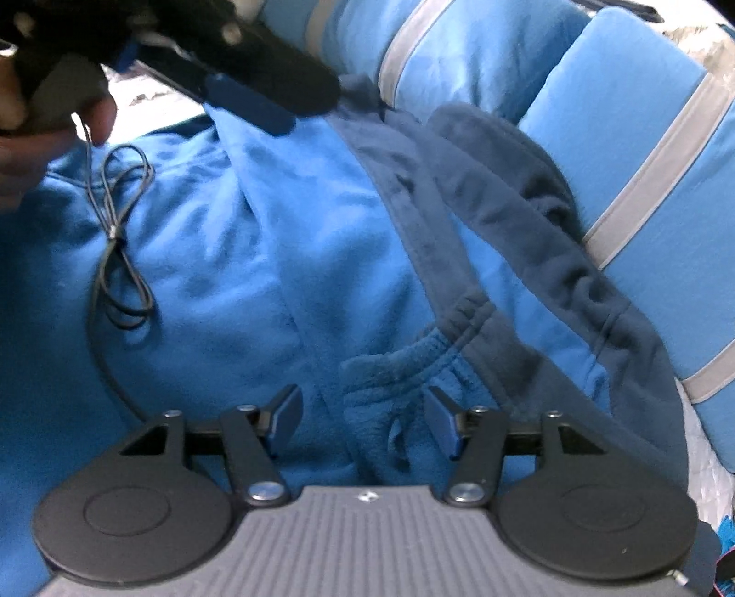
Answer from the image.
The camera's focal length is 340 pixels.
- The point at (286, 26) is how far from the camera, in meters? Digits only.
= 0.462
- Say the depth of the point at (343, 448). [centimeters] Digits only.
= 17.0
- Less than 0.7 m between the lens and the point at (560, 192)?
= Yes
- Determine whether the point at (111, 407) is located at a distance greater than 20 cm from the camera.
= No
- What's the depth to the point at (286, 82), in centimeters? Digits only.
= 7.8
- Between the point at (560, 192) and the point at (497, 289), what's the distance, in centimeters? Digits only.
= 14.5
